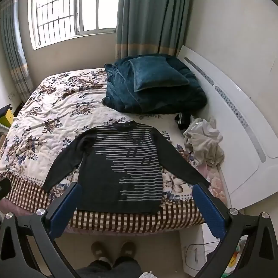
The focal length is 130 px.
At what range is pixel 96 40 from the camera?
4.432ft

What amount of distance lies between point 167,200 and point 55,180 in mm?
541

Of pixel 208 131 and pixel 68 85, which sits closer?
pixel 208 131

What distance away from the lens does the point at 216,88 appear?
2.692 feet

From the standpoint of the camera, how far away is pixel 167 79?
0.830 m

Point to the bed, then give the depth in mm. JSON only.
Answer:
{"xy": [42, 120], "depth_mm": 803}

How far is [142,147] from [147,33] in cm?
151.2

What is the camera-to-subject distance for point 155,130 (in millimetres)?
825

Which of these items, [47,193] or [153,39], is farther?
[153,39]

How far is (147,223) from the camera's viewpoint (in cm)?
46.7

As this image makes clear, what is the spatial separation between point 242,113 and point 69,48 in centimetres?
207.1

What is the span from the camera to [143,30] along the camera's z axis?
1250mm

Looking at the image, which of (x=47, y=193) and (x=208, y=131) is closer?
(x=47, y=193)

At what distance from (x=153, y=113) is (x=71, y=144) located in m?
0.590

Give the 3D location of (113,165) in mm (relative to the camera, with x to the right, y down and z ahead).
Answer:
(-124, 129, 634)

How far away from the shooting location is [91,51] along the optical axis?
145.3 centimetres

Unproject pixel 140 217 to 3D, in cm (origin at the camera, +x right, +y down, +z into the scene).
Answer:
(0.9, 32.5, 47.9)

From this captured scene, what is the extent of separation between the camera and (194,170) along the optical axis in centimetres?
64.7
